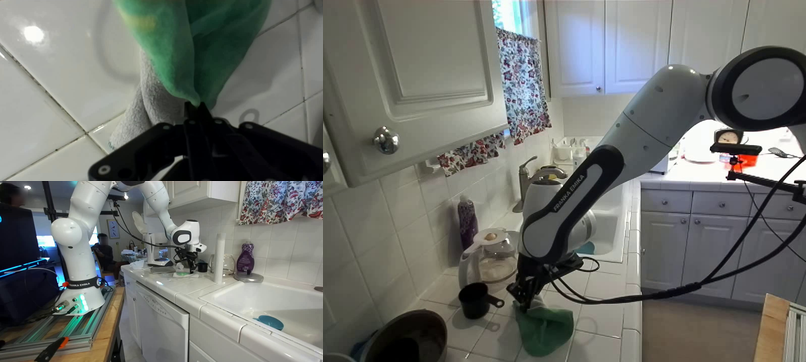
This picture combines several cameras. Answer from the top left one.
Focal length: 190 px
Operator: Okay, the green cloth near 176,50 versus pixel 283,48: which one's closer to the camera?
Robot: The green cloth near 176,50
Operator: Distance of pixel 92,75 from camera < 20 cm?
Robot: Yes
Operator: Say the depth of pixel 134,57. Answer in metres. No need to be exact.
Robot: 0.15 m
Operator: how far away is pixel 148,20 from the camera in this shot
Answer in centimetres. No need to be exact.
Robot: 12 cm
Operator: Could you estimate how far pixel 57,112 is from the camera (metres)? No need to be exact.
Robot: 0.15 m
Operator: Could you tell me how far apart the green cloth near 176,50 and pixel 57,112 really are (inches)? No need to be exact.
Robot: 4 in
